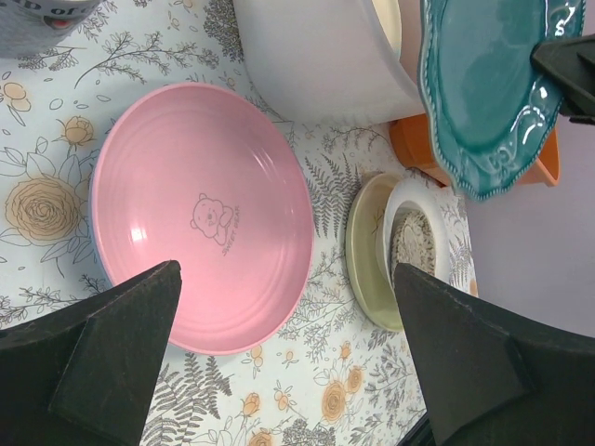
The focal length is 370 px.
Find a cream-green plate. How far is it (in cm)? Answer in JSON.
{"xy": [373, 292], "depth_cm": 44.7}
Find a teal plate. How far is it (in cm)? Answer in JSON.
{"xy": [490, 106], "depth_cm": 26.4}
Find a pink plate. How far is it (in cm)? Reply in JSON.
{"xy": [199, 185], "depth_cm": 28.0}
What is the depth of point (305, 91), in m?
0.31
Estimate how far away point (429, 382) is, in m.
0.11
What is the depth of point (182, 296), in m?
0.26
